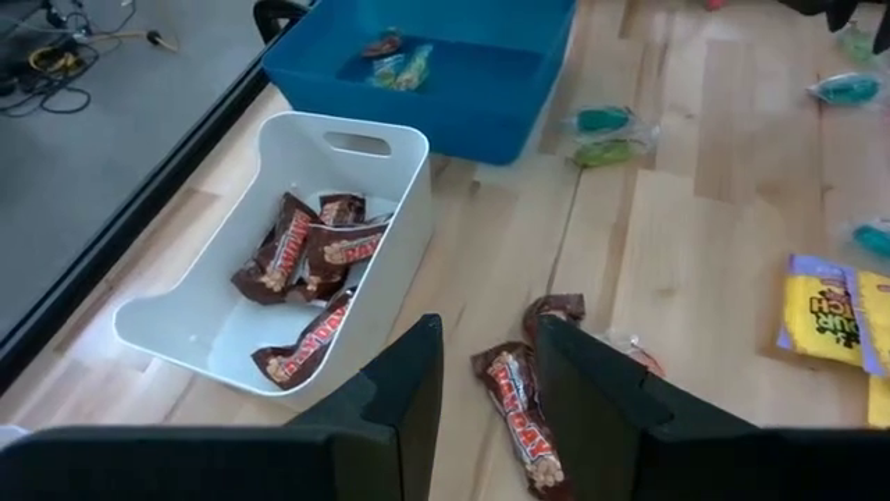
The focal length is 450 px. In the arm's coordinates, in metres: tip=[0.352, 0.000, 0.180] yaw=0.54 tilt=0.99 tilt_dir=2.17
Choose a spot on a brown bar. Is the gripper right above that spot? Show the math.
Brown bar: at (526, 416)
Going straight down, the gripper lands at: (498, 479)
Error right in the image ≈ 0.017 m
Error up in the image ≈ 0.029 m
Image right, in the arm's axes = (cos(yaw), sin(yaw)) = (cos(0.54), sin(0.54)) = (0.858, 0.514)
Image up, in the arm's axes = (-sin(yaw), cos(yaw)) = (-0.514, 0.858)
Move = error right * image right + error up * image up = 0.017 * (0.858, 0.514) + 0.029 * (-0.514, 0.858) = (0.000, 0.034) m
Target = tip + move = (0.352, 0.000) + (0.000, 0.034) = (0.352, 0.034) m
Length of the move = sqrt(0.000^2 + 0.034^2) = 0.034 m
Lined up (within 0.02 m)? 0.034 >= 0.02, so no
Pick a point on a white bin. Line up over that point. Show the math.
White bin: at (209, 313)
Going straight down, the gripper lands at: (498, 479)
Error right in the image ≈ -0.197 m
Error up in the image ≈ 0.107 m
Image right, in the arm's axes = (cos(yaw), sin(yaw)) = (cos(0.54), sin(0.54)) = (0.858, 0.514)
Image up, in the arm's axes = (-sin(yaw), cos(yaw)) = (-0.514, 0.858)
Move = error right * image right + error up * image up = -0.197 * (0.858, 0.514) + 0.107 * (-0.514, 0.858) = (-0.224, -0.009) m
Target = tip + move = (0.352, 0.000) + (-0.224, -0.009) = (0.128, -0.009) m
Length of the move = sqrt((-0.224)^2 + (-0.009)^2) = 0.224 m
Lined up already (within 0.02 m)? 0.224 >= 0.02, so no
